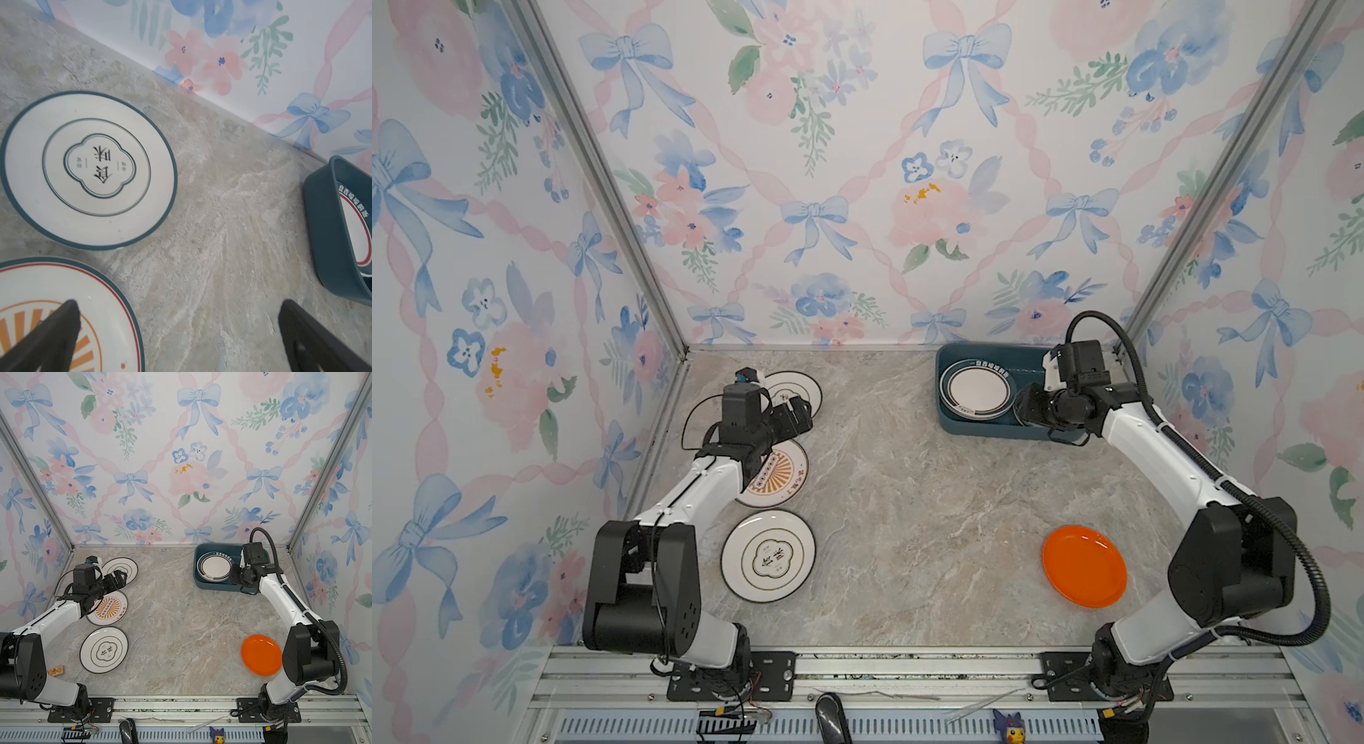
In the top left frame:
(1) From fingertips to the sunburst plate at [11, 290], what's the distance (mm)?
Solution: ~158 mm.
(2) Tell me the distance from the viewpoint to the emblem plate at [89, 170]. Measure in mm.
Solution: ~238 mm.
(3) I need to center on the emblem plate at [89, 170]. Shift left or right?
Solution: Left.
